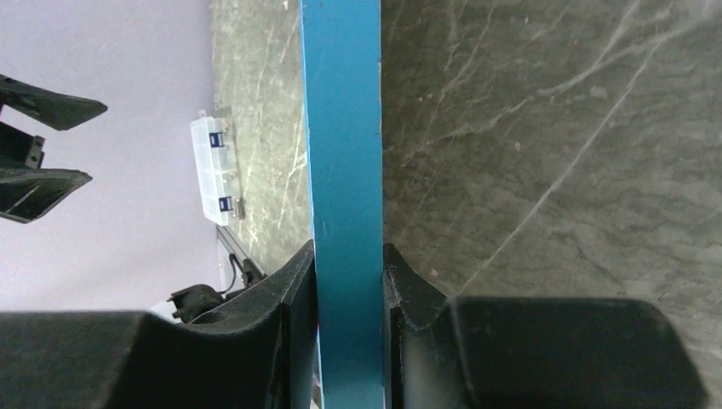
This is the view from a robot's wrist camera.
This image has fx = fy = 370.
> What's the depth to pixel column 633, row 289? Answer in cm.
19.7 centimeters
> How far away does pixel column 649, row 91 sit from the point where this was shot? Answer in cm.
17.8 centimeters
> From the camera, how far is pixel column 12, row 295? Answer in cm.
67.7 centimeters
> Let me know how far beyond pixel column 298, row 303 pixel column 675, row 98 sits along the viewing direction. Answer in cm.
7.9 centimeters
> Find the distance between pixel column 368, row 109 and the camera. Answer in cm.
9.8 centimeters
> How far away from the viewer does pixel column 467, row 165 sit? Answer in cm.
27.2 centimeters
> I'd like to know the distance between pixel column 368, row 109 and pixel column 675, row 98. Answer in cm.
16.2 centimeters
